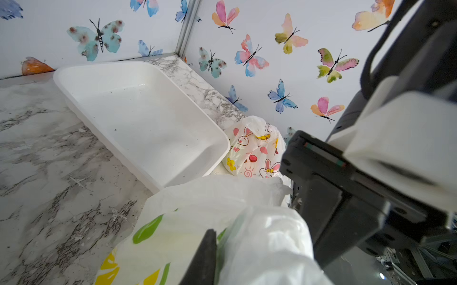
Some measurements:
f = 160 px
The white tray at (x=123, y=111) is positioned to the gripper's left.
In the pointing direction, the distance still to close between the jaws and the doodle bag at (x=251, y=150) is 36.2 cm.
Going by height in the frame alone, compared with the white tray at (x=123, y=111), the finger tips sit lower.
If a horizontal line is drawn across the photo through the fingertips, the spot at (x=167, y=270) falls below it.
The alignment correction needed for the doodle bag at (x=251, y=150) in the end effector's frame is 6.5 cm to the right and 14.4 cm down.
